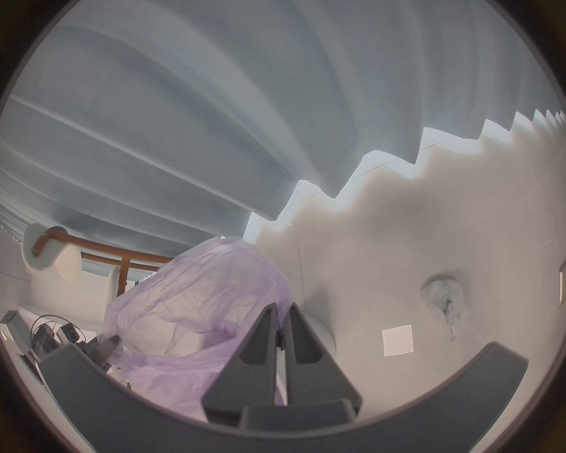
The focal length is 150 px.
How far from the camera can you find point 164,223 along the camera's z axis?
1.515 feet

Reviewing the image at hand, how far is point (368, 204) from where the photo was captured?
354 millimetres

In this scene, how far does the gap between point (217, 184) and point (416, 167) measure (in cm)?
48.1

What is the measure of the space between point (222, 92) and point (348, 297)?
0.49m

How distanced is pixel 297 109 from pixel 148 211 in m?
0.41

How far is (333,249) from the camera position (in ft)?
1.25

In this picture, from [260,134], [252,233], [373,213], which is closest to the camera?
[260,134]

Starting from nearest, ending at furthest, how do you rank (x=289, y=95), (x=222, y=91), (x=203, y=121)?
(x=289, y=95) → (x=222, y=91) → (x=203, y=121)

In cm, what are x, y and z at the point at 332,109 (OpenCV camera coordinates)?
(8.7, -20.2, 21.5)

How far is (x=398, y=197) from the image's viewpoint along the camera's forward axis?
1.017 ft

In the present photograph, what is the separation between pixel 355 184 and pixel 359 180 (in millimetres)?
17

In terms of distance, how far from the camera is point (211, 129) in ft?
0.80

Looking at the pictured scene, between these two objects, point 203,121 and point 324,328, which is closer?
point 203,121

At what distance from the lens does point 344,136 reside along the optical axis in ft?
0.88

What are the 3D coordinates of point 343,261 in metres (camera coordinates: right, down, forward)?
(0.152, 0.084, 0.358)

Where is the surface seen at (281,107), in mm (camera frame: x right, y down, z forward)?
(-1, -159, 172)

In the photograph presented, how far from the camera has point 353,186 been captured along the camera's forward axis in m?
0.39

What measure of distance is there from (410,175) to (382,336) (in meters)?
0.39

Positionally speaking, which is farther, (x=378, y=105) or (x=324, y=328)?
(x=324, y=328)

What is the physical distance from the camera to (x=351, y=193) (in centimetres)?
38.9

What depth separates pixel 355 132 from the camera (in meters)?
0.28

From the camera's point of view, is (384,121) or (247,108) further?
(384,121)

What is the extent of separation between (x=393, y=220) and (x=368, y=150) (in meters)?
0.19
